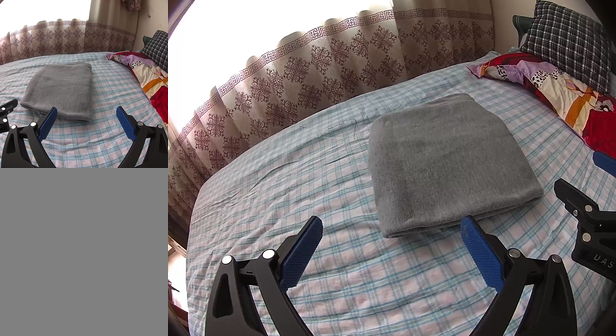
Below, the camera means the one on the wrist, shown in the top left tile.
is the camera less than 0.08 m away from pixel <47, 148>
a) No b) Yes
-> a)
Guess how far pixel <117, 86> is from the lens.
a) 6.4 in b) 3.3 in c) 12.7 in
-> c)
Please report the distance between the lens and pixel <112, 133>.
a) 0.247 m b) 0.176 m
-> b)
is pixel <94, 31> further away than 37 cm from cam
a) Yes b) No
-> a)
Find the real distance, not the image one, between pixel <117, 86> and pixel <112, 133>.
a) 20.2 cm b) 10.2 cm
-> a)
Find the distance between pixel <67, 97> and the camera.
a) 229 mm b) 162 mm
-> a)
